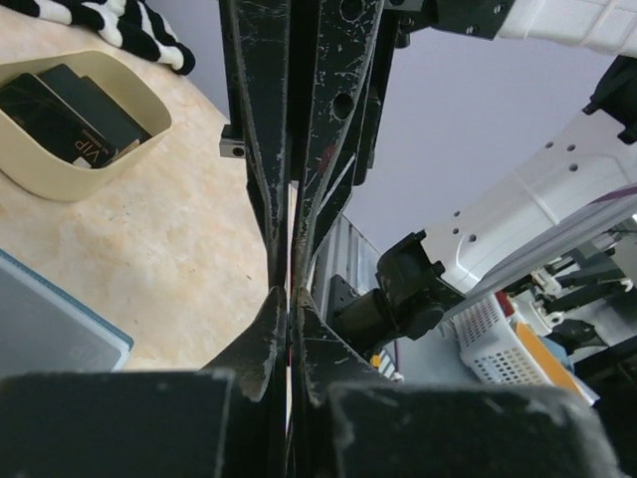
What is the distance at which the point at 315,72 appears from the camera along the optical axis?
0.156 meters

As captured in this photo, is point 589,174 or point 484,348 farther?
point 484,348

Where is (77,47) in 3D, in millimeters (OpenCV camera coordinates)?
(-263, -209, 447)

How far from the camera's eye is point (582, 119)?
1.293 feet

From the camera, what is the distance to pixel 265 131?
16.2 cm

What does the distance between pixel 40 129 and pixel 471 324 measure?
0.788 meters

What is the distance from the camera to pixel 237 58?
158mm

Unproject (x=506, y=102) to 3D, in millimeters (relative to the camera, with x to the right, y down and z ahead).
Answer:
(293, -215, 694)

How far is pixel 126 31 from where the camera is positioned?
20.37 inches

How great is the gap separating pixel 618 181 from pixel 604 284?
45.16 inches

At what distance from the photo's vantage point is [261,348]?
88 mm

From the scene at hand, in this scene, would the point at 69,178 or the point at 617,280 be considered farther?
the point at 617,280

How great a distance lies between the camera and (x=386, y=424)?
1.23 inches

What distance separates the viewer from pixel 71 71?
34.8 centimetres

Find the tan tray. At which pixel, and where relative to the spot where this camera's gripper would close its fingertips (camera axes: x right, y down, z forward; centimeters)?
(49,181), offset (-17.6, -5.9, 13.5)

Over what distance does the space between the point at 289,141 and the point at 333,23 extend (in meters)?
0.045

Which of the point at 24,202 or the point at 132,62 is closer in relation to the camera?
the point at 24,202

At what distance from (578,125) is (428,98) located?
33.4 centimetres
